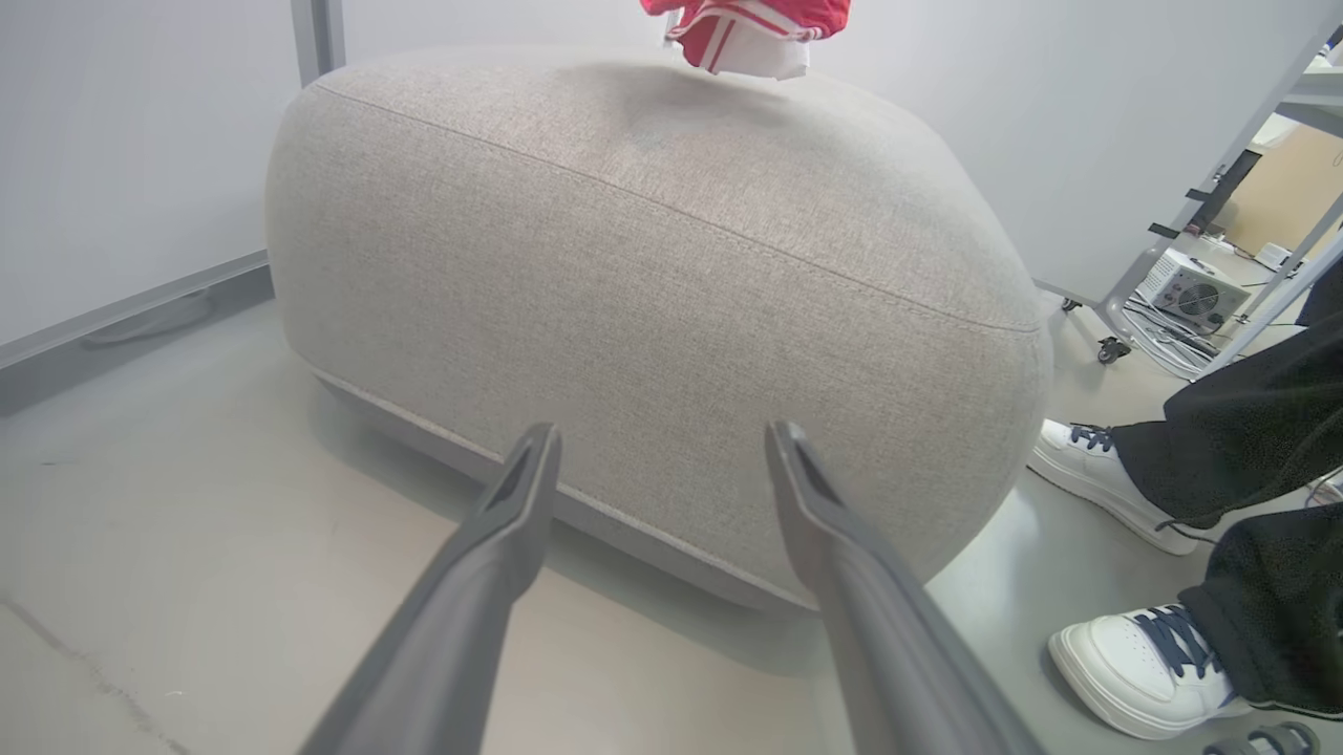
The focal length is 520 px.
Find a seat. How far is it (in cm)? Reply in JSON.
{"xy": [649, 242], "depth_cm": 28.1}
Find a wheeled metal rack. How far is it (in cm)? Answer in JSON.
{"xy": [1129, 285], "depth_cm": 121.5}
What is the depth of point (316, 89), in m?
0.336
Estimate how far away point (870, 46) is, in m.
1.111
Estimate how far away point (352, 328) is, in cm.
37.2
